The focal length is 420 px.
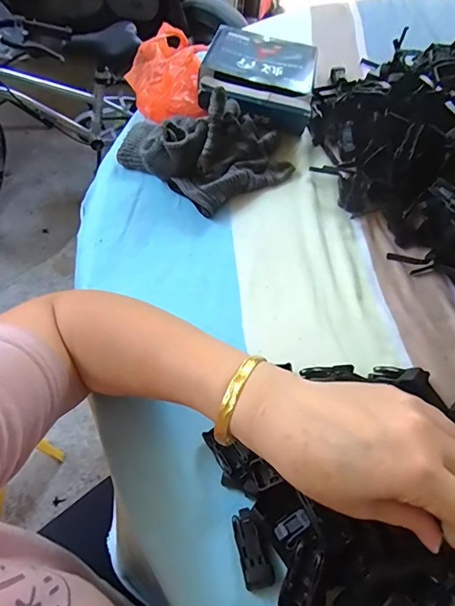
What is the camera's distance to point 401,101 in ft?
1.46

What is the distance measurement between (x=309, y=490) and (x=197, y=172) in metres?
0.37

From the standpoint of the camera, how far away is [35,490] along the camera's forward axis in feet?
3.54

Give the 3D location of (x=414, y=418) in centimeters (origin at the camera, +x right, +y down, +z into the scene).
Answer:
(9.1, 5.6, 20.4)

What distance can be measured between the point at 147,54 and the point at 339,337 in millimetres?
461

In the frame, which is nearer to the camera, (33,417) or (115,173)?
(33,417)

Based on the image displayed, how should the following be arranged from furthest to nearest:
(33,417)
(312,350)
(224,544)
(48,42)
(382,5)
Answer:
(48,42)
(382,5)
(312,350)
(224,544)
(33,417)

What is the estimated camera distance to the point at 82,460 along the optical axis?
44.55 inches

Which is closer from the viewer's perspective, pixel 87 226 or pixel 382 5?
pixel 87 226

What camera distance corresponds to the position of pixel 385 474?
0.627ft

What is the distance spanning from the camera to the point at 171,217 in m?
0.46

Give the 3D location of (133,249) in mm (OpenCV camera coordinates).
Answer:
(-99, -56, 439)

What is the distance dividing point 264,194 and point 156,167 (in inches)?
4.93

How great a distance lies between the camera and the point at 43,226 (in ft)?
5.57

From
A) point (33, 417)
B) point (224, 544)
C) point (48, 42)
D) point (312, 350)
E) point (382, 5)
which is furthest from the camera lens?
point (48, 42)

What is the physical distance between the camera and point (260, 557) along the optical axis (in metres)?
0.28

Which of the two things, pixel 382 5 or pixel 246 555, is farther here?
pixel 382 5

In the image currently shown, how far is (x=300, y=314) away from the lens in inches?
15.60

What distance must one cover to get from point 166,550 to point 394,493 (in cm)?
19.3

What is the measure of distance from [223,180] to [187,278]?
0.12m

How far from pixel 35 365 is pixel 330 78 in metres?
0.56

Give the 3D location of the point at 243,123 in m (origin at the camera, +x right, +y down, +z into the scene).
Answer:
(0.018, -0.198, 0.463)

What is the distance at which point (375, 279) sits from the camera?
41.8 cm
